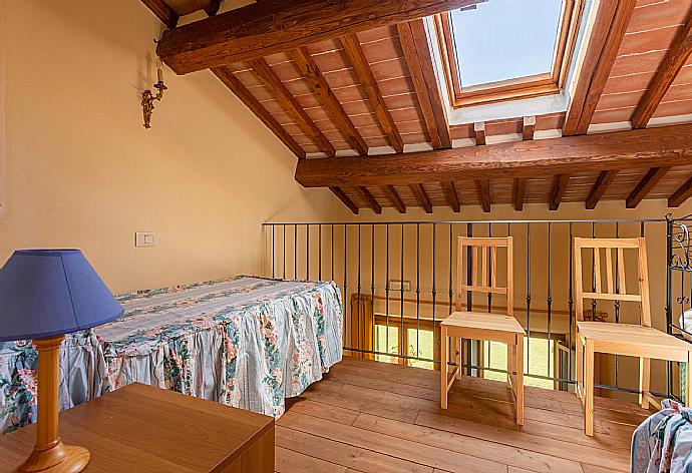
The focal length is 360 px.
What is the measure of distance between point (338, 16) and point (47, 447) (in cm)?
218

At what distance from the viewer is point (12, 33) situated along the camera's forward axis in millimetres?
1803

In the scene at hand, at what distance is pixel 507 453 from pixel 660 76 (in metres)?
2.65

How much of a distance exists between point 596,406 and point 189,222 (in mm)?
3075

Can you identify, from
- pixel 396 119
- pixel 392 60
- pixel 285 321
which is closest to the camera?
pixel 285 321

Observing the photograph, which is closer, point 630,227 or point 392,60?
point 392,60

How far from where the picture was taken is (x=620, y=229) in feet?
14.5

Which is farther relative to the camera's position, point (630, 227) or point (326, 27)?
point (630, 227)

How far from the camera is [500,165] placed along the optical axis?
132 inches

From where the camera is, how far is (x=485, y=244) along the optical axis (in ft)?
8.63

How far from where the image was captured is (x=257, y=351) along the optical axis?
6.16ft

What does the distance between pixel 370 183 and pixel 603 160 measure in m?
2.14

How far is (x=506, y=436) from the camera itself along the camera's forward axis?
1.93 m

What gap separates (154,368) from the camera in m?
1.38

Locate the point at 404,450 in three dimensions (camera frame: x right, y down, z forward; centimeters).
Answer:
(29, 107, 180)

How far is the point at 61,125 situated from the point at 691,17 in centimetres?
363

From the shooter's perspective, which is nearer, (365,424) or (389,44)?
(365,424)

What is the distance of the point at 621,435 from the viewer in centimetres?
193

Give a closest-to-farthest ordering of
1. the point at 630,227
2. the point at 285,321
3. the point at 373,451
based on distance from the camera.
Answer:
the point at 373,451
the point at 285,321
the point at 630,227

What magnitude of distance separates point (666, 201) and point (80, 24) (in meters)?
5.79

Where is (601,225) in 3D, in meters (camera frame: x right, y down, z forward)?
(3.21, -0.13, 4.56)

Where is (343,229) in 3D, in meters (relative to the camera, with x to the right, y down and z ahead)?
(-0.04, -0.10, 5.55)

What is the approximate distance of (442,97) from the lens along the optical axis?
3035 millimetres
